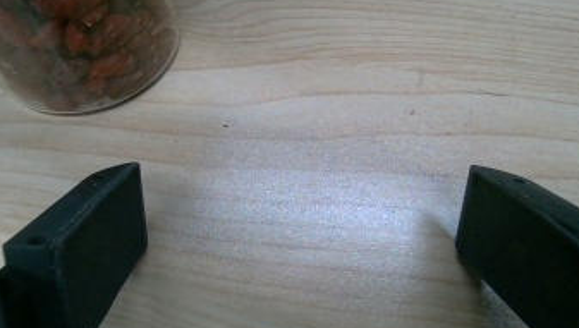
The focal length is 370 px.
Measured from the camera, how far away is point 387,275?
12.4 cm

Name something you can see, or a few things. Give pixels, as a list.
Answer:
- clear glass jar (59, 19)

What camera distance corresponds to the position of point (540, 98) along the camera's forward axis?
0.160 meters

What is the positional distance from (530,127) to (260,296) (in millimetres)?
124

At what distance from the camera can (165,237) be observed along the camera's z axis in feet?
0.414

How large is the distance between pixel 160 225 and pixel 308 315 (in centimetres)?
5.8

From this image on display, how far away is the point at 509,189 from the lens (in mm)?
83

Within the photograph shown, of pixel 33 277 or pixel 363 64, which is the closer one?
pixel 33 277

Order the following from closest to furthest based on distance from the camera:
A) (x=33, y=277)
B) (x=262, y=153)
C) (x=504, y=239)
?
1. (x=33, y=277)
2. (x=504, y=239)
3. (x=262, y=153)

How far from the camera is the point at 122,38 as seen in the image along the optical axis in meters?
0.130

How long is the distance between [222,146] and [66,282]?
0.087 meters

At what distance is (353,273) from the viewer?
123mm

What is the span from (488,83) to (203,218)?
132 millimetres

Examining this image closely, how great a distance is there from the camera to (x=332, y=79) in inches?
6.37

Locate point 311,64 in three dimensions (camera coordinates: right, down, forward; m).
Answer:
(0.010, -0.044, 0.166)

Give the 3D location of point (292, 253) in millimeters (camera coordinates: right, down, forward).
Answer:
(1, 30, 125)

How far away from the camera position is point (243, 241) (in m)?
0.126

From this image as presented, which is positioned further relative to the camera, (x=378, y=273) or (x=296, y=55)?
(x=296, y=55)
